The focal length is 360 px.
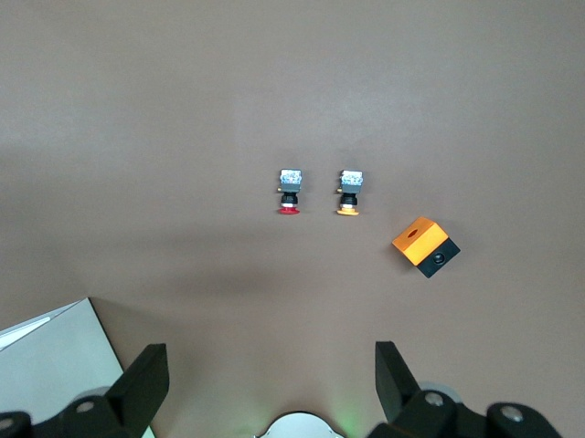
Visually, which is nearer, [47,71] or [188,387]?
[47,71]

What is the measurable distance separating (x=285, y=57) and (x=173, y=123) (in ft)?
0.74

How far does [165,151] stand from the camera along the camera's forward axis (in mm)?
629

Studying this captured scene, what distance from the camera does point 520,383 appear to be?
2.265 ft

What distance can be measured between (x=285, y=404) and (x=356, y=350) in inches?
7.21

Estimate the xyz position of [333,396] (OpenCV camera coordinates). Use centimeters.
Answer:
(7.7, 35.2, 70.2)

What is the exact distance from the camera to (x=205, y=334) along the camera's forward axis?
0.68m

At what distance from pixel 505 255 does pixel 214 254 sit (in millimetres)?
538

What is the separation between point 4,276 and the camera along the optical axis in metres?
0.67

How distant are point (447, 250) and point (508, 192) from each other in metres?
0.18

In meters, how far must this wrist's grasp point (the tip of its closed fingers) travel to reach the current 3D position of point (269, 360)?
0.57

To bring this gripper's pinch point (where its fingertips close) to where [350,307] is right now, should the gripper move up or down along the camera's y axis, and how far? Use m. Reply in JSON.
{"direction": "down", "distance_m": 0.105}

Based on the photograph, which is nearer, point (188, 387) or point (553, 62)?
point (553, 62)

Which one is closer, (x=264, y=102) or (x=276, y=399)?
(x=264, y=102)

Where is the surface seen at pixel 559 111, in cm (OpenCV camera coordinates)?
(45.9, -18.8, 60.6)

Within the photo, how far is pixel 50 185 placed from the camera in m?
0.64

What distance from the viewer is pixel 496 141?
61.6 cm

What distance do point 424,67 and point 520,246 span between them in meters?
0.37

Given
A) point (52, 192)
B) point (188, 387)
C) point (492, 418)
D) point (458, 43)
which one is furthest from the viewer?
point (188, 387)

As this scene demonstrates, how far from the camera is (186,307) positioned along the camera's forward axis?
675 mm

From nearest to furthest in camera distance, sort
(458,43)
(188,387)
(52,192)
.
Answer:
(458,43) → (52,192) → (188,387)

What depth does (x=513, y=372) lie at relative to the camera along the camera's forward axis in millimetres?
687

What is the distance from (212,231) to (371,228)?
291 millimetres

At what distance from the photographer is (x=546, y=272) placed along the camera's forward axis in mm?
653

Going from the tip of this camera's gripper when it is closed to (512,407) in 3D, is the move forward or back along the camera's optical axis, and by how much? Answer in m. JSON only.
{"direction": "back", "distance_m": 0.066}

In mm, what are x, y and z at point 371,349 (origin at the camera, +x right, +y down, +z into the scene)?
(149, 252, 684)

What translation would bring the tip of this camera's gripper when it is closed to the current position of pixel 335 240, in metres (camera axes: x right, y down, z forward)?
(0.085, -0.023, 0.487)
